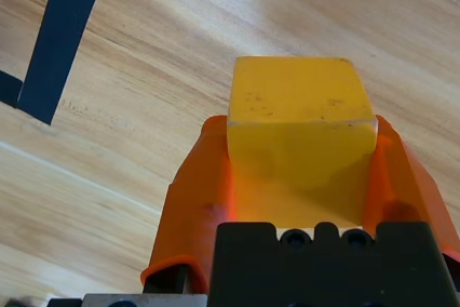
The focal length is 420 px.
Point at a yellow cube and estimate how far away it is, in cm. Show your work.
Pixel: (301, 116)
Endpoints: (228, 142), (375, 142)
Apparent size = 375 - 228 = 147 px
Real size ~ 4.1 cm
Distance from the camera = focal length * real size / apparent size = 420 * 4.1 / 147 = 11.7 cm
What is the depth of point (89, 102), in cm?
22.9
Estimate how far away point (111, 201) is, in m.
0.266
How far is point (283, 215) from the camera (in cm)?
13.1
